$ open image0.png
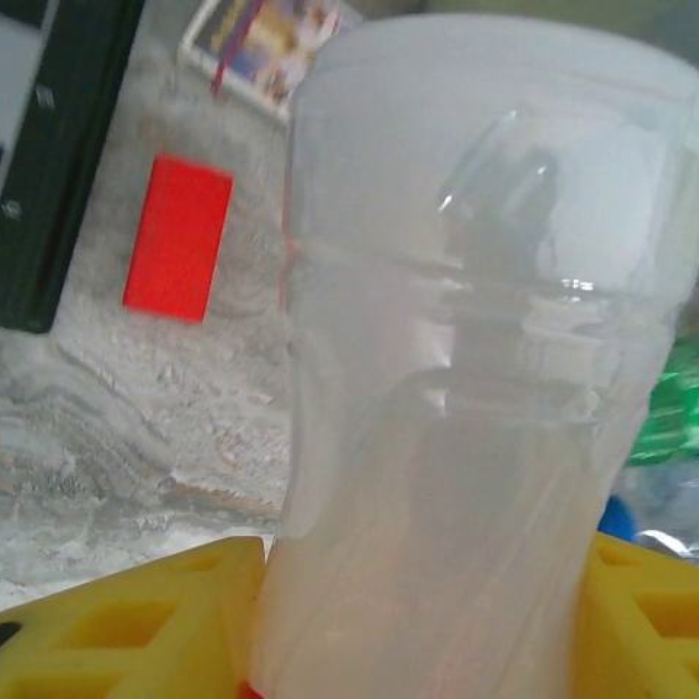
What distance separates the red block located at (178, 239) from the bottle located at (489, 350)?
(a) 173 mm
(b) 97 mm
a
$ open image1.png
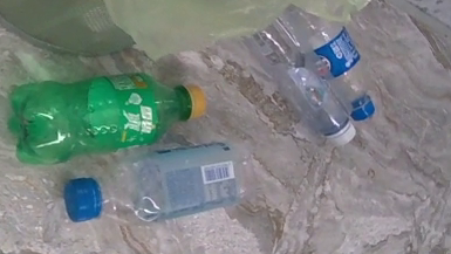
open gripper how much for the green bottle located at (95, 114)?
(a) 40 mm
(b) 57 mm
b
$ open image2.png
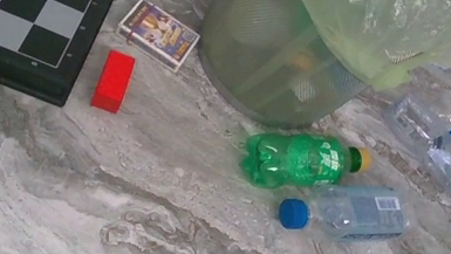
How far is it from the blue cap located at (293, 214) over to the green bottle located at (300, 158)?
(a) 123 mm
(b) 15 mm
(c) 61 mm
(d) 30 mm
c
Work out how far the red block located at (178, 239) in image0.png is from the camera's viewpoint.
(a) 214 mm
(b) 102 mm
a
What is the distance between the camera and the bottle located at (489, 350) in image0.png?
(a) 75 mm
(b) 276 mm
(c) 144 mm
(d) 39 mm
a
